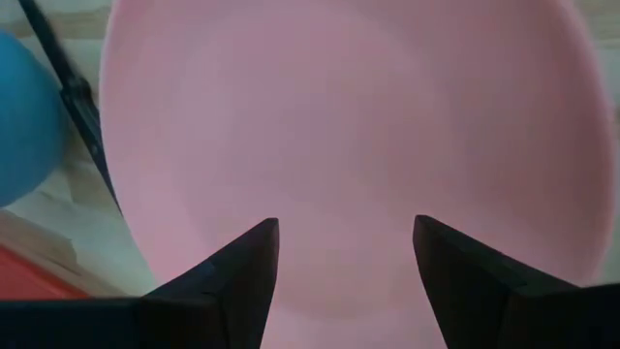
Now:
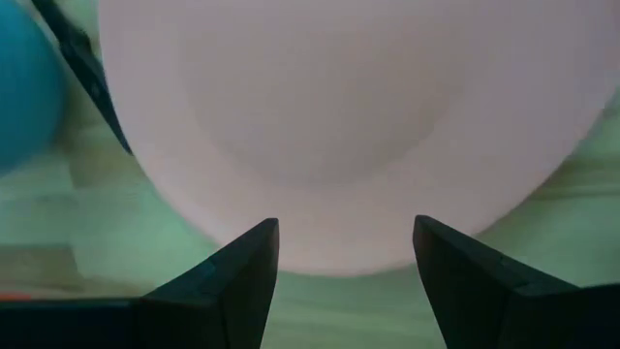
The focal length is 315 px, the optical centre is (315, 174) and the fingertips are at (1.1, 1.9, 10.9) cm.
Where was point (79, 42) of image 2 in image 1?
[81, 94]
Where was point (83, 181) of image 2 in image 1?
[80, 198]
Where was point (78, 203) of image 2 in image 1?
[77, 213]
